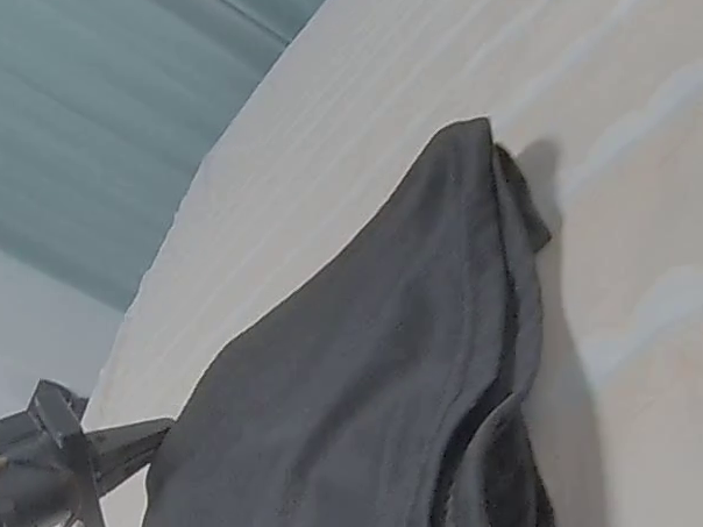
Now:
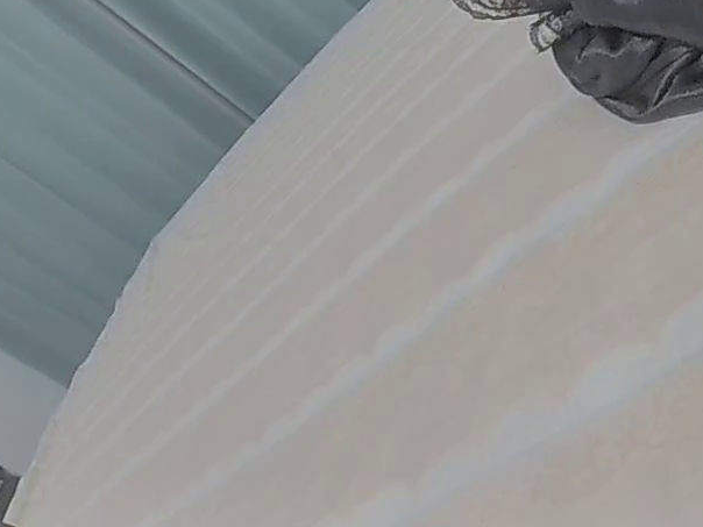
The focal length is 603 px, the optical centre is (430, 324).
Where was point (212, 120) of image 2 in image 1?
[249, 45]
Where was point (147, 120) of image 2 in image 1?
[188, 51]
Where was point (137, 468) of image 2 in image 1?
[226, 290]
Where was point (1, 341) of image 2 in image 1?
[61, 275]
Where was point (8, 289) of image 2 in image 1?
[66, 224]
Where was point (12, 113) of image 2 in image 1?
[59, 56]
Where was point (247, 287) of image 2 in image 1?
[306, 146]
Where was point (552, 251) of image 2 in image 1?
[508, 46]
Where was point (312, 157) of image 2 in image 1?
[350, 48]
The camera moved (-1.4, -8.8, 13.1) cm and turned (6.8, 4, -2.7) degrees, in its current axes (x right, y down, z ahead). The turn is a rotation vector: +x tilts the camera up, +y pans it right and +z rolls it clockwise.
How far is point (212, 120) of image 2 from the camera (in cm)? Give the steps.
Match in image 1: (249, 45)
Lens distortion: too large to triangulate
Estimated depth: about 159.0 cm
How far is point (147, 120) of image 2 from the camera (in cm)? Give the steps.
Match in image 1: (188, 51)
Lens distortion: too large to triangulate
Estimated depth: about 158.3 cm
